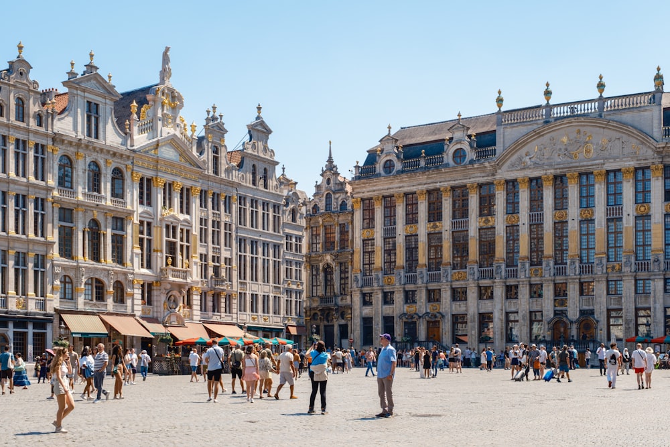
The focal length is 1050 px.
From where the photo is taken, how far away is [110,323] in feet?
198

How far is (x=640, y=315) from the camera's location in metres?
68.8

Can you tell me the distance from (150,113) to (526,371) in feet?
108

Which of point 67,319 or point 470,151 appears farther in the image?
point 470,151

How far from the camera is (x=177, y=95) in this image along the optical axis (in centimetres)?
6931

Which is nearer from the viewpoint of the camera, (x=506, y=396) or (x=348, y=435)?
(x=348, y=435)

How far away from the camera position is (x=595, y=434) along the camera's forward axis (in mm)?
19578

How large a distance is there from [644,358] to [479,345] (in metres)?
37.5

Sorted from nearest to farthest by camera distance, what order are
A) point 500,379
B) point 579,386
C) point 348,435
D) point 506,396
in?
point 348,435 → point 506,396 → point 579,386 → point 500,379

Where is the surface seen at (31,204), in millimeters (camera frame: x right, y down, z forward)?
(-16412, -1052, 57000)

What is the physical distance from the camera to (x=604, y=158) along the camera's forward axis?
7081 cm

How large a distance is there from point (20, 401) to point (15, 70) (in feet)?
98.6

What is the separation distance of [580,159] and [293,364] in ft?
145

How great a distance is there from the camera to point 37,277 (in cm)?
5772

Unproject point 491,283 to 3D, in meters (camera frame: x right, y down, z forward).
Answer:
(11.08, 4.27, 74.56)

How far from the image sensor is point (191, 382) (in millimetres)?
45188

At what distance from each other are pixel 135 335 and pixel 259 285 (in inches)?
655

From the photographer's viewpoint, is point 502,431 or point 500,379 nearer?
point 502,431

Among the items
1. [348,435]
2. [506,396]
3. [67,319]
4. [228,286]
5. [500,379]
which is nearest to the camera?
[348,435]

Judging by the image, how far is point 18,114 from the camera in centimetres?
5706

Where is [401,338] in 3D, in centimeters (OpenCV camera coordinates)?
(496, 852, 7831)

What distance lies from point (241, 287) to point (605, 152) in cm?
2684

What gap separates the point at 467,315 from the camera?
7575 cm
